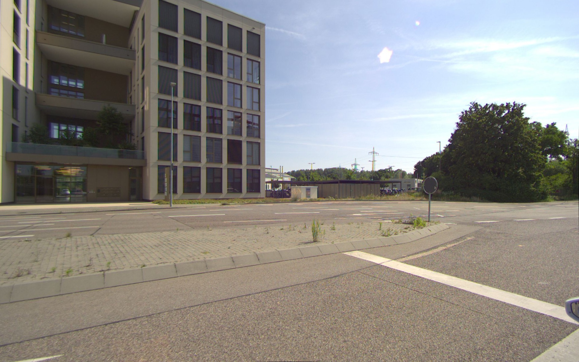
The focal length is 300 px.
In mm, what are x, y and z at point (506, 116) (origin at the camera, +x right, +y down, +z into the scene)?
(30915, -9257, 42794)

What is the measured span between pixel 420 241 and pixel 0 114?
34.6 metres

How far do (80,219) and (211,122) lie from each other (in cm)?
2547

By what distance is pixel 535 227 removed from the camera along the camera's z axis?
10.5 metres

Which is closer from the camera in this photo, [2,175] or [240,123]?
[2,175]

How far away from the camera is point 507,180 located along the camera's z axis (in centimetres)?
4044

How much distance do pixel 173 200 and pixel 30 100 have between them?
70.2 feet

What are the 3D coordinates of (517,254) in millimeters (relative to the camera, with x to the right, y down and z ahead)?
(4784, 1442, 6292)

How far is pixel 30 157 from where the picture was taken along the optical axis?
2736 cm

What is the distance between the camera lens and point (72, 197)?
31.3m

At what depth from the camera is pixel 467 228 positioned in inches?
393

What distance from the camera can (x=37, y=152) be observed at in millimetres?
27650

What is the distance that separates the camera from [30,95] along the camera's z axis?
111ft

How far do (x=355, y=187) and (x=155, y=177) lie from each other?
29.1m

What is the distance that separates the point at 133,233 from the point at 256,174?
107ft

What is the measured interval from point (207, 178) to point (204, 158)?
2.36 metres

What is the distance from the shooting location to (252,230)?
7768 millimetres

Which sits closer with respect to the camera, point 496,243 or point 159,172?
point 496,243

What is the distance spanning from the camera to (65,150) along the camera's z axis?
101 feet

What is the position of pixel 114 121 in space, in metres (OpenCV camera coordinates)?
(-19.80, -6.64, 33.11)

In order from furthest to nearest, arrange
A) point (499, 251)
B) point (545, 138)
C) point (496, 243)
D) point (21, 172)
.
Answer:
point (545, 138), point (21, 172), point (496, 243), point (499, 251)

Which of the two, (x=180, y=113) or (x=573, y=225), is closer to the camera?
(x=573, y=225)

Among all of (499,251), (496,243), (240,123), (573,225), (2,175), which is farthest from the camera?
(240,123)
